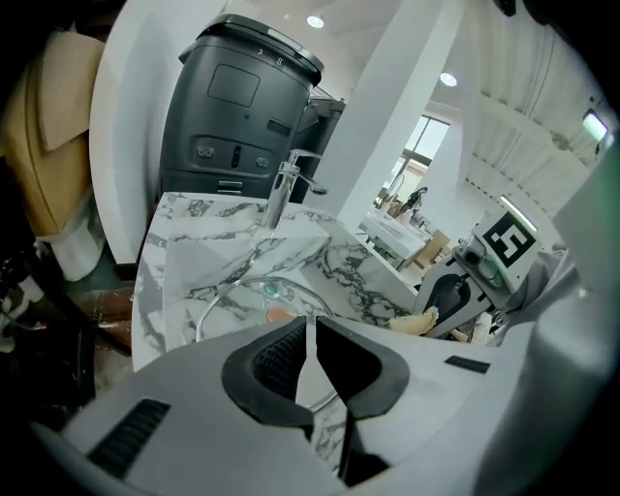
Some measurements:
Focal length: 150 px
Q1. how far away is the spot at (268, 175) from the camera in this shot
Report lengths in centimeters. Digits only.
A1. 62.2

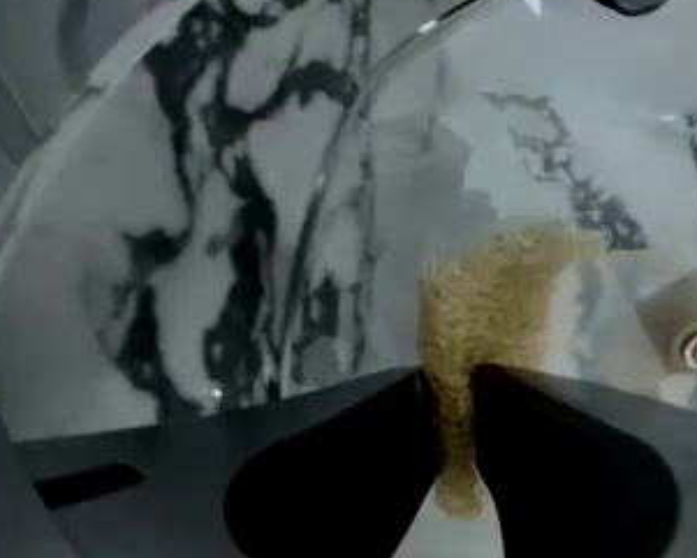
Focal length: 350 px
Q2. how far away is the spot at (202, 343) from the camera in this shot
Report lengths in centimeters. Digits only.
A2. 10.7

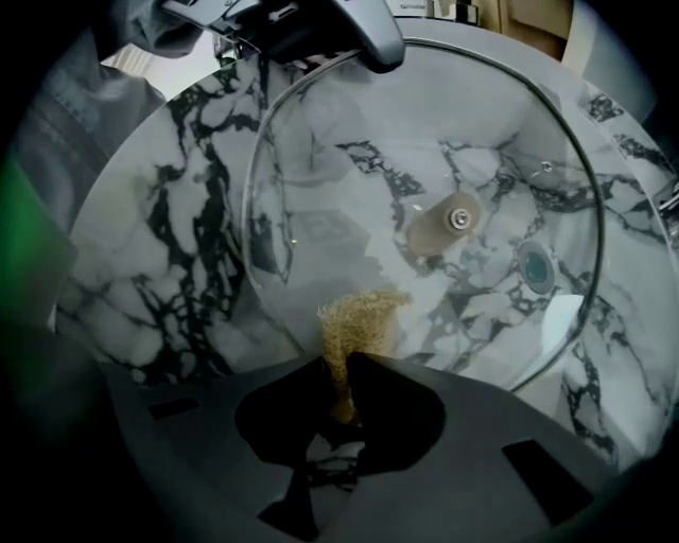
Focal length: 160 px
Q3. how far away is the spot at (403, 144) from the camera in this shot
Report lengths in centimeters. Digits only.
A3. 18.9

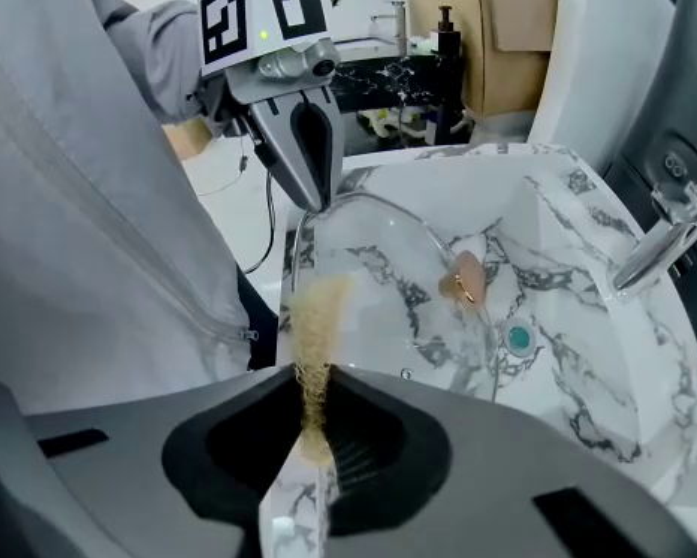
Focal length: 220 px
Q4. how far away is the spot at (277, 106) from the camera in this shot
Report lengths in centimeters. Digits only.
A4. 13.1

